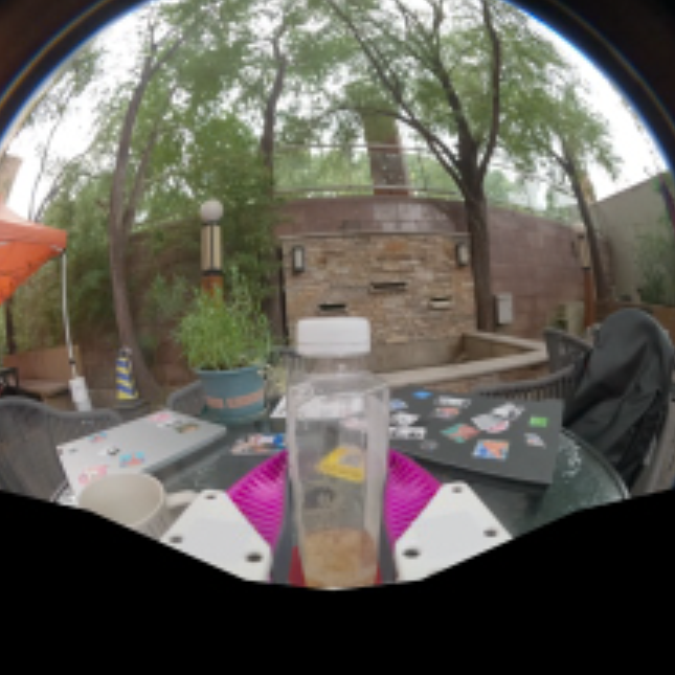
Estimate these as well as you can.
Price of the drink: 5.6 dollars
- Is the point at (372, 227) less than 6 m away from where the picture was taken? (Y/N)
- Y.
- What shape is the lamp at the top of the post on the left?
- Round, like a ball
- Camera-to-potted plant at (227, 343) range? Use m.
- 0.49 m.
- Camera-to-point at (218, 334) range? Use m.
- 0.48 m.
- Find the distance between the point at (240, 372) and the potted plant at (227, 343). Use m.
- 0.06 m.
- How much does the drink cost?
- 5.6 dollars
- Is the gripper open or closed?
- The gripper is open, with its two sides apart.
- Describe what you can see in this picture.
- A clear bottle with a white cap stands in front of the gripper at an outdoor table with sticker-covered laptops, a mug and a potted plant, with trees and a stone wall behind.
